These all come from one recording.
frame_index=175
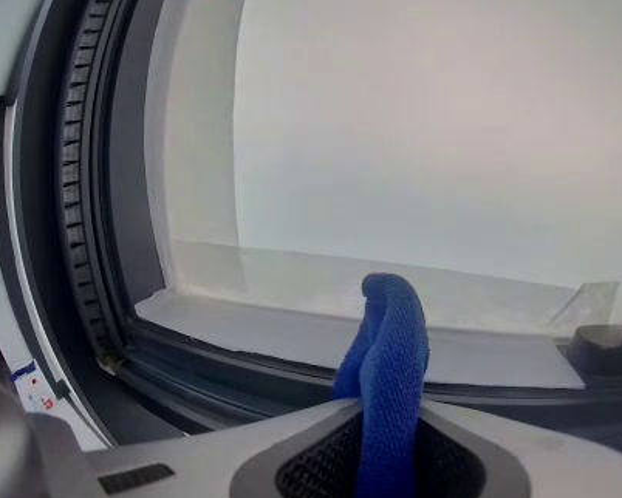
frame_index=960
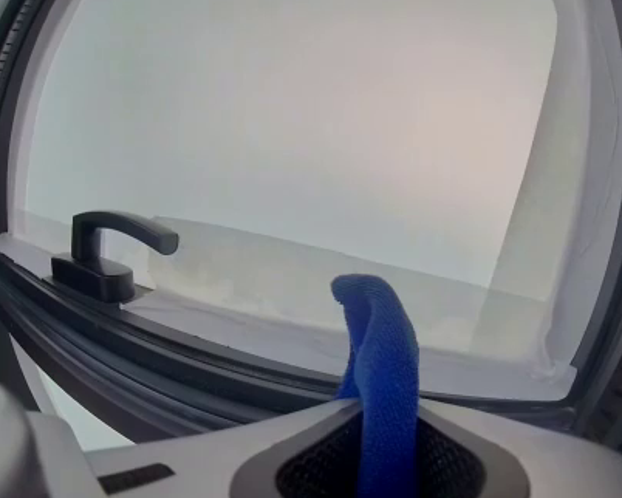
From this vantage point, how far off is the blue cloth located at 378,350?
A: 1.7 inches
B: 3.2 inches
B
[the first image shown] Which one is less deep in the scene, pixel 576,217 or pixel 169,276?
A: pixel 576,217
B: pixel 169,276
A
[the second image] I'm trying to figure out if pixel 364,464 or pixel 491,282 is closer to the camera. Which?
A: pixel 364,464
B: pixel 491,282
A
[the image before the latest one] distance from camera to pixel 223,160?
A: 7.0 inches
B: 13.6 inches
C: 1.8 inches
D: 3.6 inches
A
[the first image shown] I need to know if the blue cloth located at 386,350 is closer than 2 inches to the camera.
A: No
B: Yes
A
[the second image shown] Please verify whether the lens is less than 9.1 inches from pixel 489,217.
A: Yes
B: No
A
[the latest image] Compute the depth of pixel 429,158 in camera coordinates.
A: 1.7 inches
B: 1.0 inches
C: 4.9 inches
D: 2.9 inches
C
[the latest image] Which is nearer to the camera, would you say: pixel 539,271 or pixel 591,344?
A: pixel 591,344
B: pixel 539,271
A
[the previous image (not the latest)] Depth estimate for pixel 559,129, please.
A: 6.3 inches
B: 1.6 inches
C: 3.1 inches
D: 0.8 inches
C
